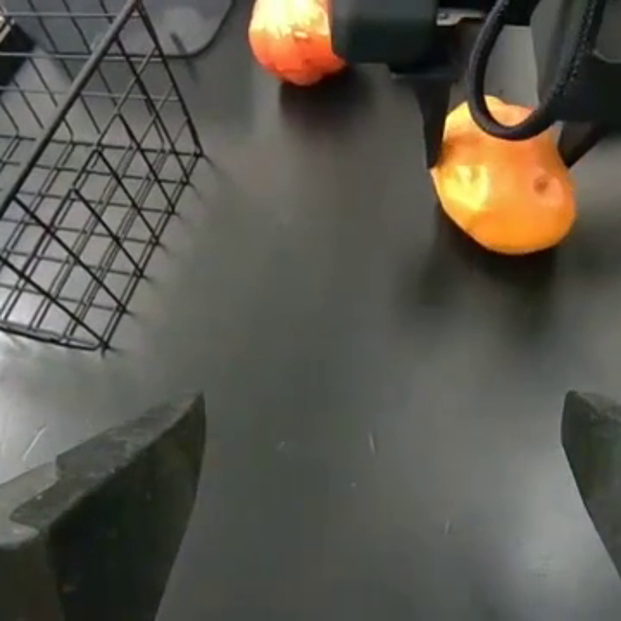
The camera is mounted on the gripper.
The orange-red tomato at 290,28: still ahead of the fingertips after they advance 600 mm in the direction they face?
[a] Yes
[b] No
[b]
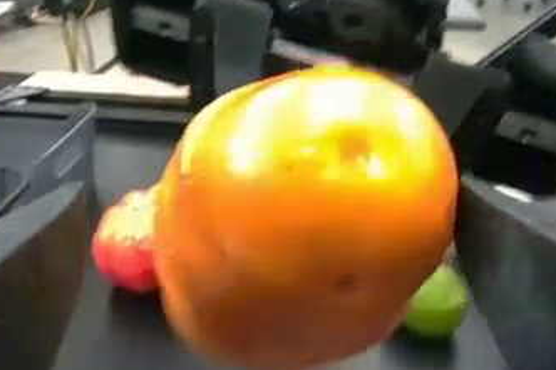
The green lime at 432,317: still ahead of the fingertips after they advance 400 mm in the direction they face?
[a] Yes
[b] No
[b]
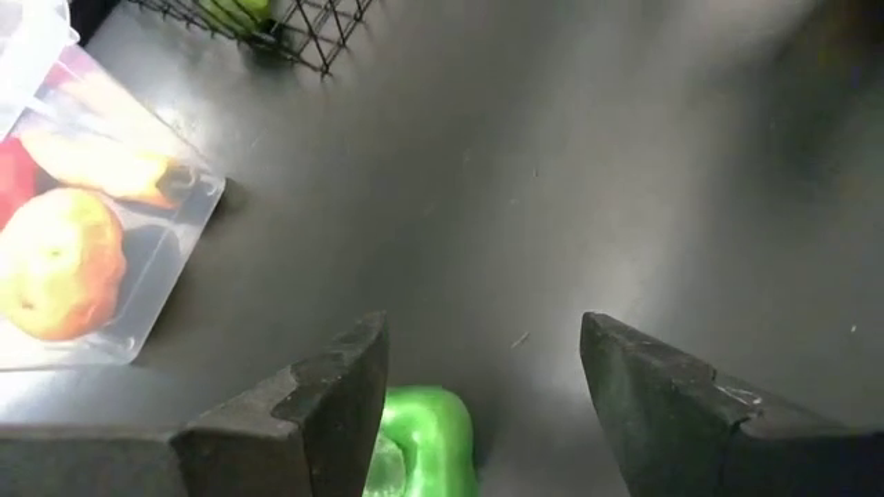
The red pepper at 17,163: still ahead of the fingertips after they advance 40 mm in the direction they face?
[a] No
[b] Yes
[b]
